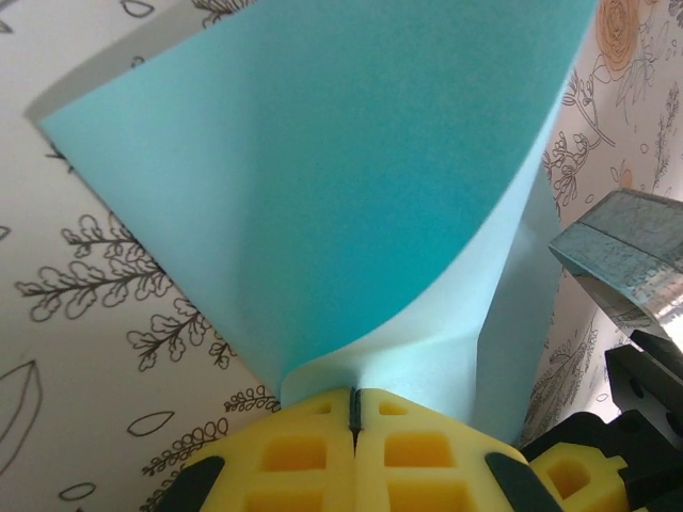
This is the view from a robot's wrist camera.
[request] distance the spot at (497, 297) and the tabletop at (96, 320)
A rough figure will do.
[reply] 106 millimetres.
[request] what depth is the sheet at (342, 192) at
A rough figure will do.
[reply] 74 millimetres.
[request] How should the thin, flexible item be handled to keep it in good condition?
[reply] It should be held gently and moved slowly so that it does not crease or tear.
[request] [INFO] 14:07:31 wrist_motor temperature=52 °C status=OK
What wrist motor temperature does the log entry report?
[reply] 52 °C
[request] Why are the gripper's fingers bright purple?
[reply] The gripper's fingers are yellow rather than purple.
[request] So how far is the sheet at (342, 192) from the spot at (326, 143)? A rough figure will do.
[reply] 9 millimetres.
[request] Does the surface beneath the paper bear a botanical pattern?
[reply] Yes, it does.
